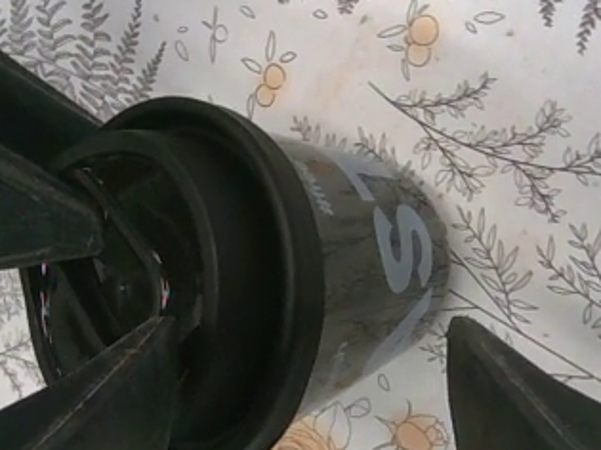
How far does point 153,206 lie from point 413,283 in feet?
0.25

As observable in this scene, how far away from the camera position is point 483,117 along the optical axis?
23.2 centimetres

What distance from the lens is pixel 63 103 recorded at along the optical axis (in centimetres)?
19.7

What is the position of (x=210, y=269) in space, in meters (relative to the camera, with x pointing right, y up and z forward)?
(-0.017, -0.009, 0.145)

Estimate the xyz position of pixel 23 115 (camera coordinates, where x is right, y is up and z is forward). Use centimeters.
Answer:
(-7.1, 2.8, 19.4)

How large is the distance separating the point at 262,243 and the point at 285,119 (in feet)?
0.43

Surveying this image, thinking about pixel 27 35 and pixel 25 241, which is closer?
pixel 25 241

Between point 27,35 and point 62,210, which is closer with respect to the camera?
point 62,210

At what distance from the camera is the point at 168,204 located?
160 mm

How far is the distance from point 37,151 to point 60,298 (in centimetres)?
4.3

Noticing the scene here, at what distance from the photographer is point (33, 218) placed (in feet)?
0.56

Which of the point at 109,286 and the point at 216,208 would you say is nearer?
the point at 216,208

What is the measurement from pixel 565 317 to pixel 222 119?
0.12 m

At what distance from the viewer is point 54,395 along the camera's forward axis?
0.333ft

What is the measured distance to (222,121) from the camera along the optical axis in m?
0.17

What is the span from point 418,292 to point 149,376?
10.2 cm

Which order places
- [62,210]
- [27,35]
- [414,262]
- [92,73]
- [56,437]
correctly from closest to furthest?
[56,437], [62,210], [414,262], [92,73], [27,35]

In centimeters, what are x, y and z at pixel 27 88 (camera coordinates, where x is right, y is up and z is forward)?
(-6.9, 3.5, 19.3)

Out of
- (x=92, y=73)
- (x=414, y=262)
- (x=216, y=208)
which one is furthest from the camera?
(x=92, y=73)

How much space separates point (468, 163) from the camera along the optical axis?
235 millimetres

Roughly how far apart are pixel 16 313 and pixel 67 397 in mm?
299

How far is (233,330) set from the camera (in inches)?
5.73

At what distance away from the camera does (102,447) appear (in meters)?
0.10
